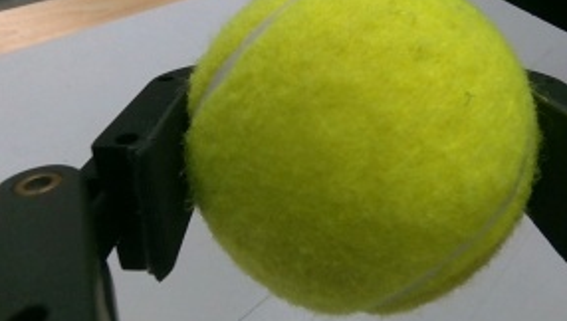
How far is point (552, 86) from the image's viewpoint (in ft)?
0.299

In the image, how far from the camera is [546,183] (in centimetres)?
8.9

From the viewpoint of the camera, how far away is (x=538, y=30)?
0.498 meters

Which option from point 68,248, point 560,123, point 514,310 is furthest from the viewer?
point 514,310

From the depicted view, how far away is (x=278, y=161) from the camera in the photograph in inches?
2.94

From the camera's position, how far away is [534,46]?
0.471 meters

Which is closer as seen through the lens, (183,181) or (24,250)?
(24,250)

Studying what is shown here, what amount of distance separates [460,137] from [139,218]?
0.058 metres

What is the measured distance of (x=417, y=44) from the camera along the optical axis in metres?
0.070

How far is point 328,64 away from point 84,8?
1.551 ft

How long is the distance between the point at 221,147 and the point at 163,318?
0.626 feet

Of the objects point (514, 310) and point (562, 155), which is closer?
point (562, 155)

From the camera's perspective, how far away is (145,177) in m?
0.078

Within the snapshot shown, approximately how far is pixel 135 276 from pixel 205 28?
26.0 cm

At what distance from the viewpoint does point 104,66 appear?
37.6cm

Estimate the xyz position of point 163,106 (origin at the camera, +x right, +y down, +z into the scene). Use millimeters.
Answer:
(-24, -11, 89)

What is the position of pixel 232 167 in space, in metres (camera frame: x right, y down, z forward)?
(-0.009, 0.001, 0.080)

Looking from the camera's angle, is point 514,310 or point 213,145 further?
point 514,310

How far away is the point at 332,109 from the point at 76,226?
0.139 ft

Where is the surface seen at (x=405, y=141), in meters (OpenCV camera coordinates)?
(0.020, -0.003, 0.069)

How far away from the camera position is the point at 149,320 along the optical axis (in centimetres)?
24.2

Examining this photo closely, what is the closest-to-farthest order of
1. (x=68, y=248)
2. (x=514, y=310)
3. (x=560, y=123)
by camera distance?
1. (x=68, y=248)
2. (x=560, y=123)
3. (x=514, y=310)

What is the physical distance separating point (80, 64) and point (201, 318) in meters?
0.247
